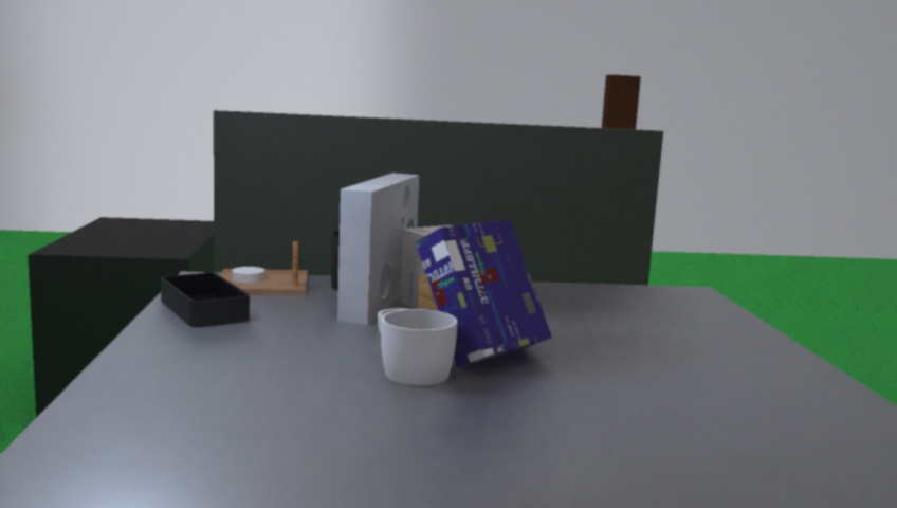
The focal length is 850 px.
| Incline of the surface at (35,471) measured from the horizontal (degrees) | 0 degrees |
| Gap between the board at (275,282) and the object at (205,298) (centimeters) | 0.7 centimeters |
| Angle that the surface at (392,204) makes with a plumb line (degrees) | 0 degrees |
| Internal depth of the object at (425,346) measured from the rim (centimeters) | 5.5 centimeters |
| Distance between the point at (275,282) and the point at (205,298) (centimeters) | 11.8 centimeters |
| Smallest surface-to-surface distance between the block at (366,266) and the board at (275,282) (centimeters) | 8.7 centimeters |
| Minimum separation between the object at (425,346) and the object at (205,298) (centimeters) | 23.0 centimeters |
